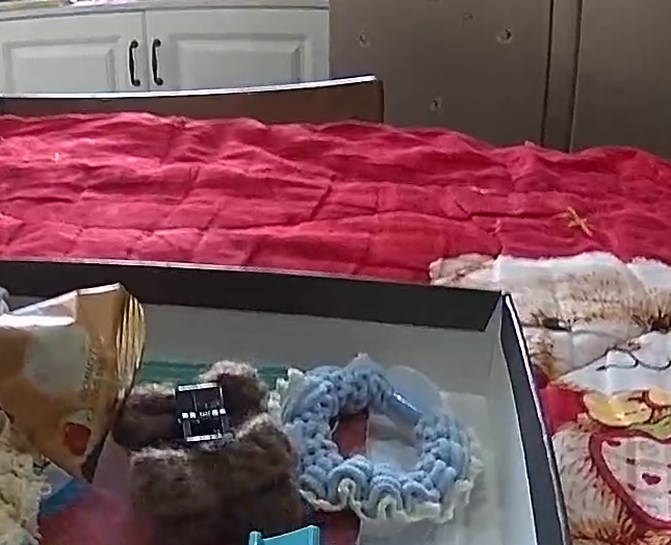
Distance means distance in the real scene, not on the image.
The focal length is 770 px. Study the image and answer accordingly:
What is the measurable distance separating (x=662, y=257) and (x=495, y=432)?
217 mm

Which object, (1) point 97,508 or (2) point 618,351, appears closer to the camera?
(1) point 97,508

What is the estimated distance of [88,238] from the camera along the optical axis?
0.390m

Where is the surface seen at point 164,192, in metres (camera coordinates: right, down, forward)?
(-0.102, -0.049, 0.460)

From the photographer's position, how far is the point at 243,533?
18.6 centimetres

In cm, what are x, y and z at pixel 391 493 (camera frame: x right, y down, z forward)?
(1.6, 5.7, 19.8)

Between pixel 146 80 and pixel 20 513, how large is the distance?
5.660 feet

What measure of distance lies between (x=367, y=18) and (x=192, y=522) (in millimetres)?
1276

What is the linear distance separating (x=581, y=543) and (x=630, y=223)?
0.906 feet

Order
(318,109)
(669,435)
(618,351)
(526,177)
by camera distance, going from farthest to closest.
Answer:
(318,109), (526,177), (618,351), (669,435)

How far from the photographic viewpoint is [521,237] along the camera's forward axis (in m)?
0.409

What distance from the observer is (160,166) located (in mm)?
490

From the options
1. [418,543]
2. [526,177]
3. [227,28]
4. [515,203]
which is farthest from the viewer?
[227,28]

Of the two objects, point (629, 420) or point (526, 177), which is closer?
point (629, 420)

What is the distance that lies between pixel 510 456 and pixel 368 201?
0.263m

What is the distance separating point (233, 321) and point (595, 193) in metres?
0.317

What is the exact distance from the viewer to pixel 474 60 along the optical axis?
134.5 centimetres

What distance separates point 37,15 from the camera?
1.743 m

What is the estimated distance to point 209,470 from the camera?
181mm

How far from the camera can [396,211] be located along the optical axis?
1.477 ft

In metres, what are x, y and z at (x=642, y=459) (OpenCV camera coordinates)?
(0.105, 0.058, 0.241)

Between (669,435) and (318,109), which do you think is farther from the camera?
(318,109)

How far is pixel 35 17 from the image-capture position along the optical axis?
1.745m
